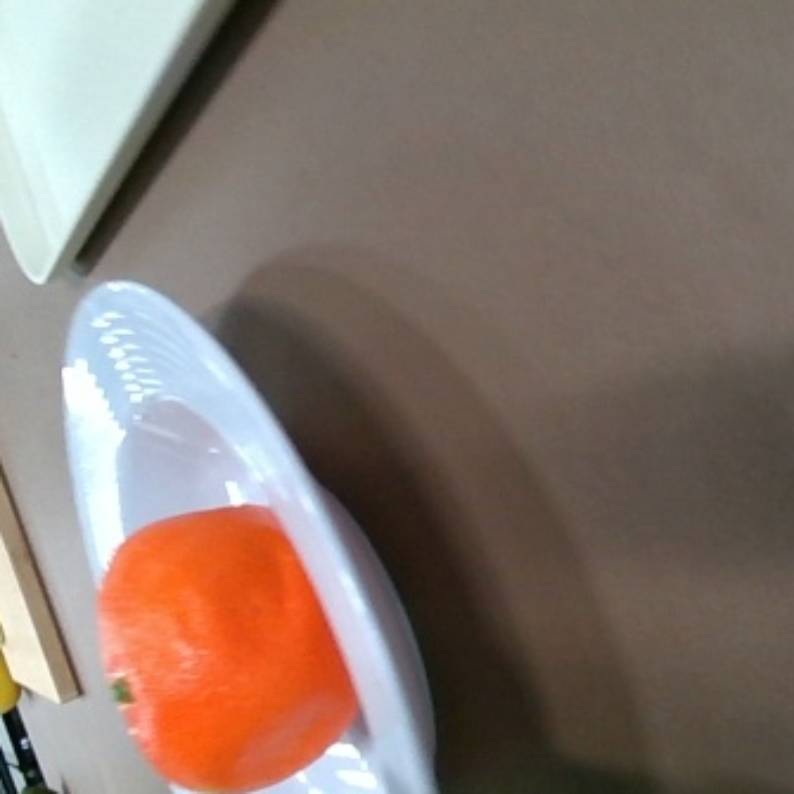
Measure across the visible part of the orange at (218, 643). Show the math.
True size ≈ 7.0 cm
Edges: (172, 518), (271, 785)
Apparent size = sqrt((271 - 172)^2 + (785 - 518)^2) = 285 px
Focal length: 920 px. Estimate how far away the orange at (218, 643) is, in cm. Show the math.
Distance = focal length * true size / apparent size = 920 * 7.0 / 285 = 22.6 cm
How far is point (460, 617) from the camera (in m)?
0.207
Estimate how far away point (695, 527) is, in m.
0.142
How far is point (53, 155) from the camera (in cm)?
33.1
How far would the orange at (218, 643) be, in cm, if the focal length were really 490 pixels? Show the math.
Distance = focal length * true size / apparent size = 490 * 7.0 / 285 = 12.0 cm
